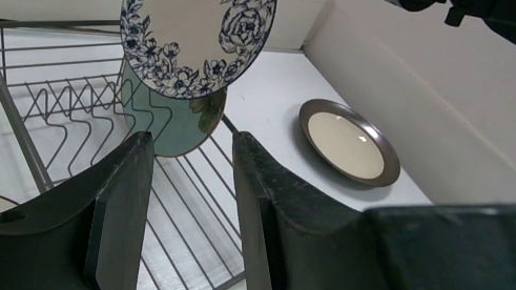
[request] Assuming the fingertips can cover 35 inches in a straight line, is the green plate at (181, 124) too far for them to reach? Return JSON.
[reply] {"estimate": false}
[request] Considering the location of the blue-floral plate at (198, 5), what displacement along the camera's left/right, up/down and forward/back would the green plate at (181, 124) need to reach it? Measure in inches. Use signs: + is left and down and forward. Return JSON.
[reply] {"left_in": -1.0, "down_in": -5.8, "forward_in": -2.7}
